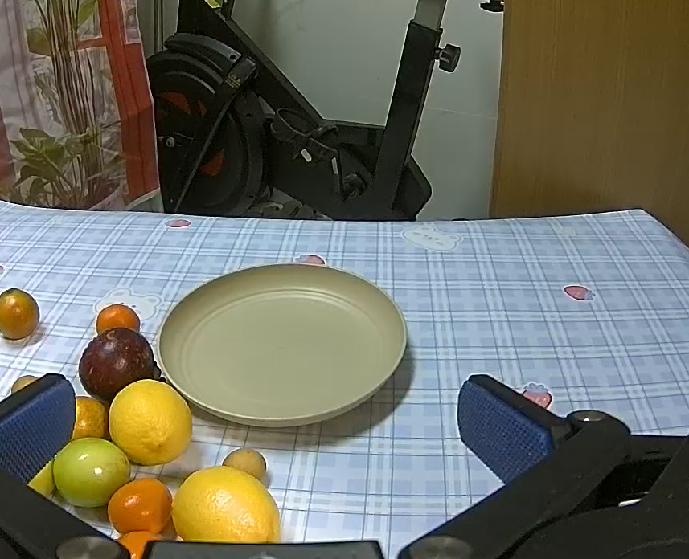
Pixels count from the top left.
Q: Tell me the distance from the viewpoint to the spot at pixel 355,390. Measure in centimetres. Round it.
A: Roughly 44 centimetres from the viewpoint.
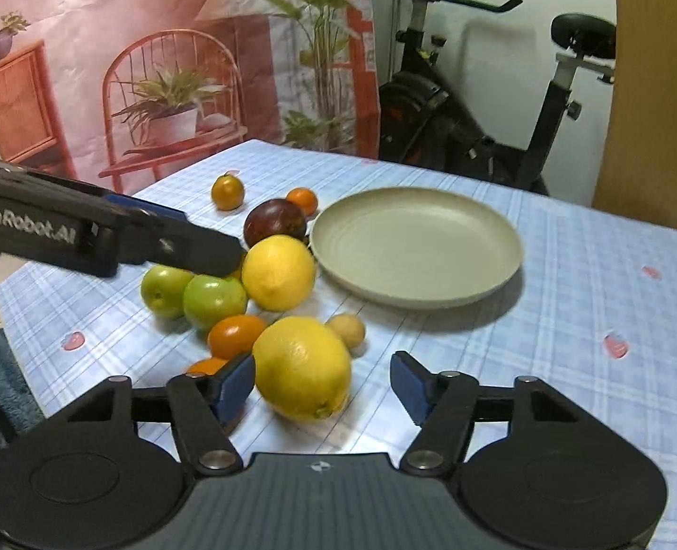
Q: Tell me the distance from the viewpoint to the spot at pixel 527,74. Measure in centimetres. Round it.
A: Roughly 98 centimetres from the viewpoint.
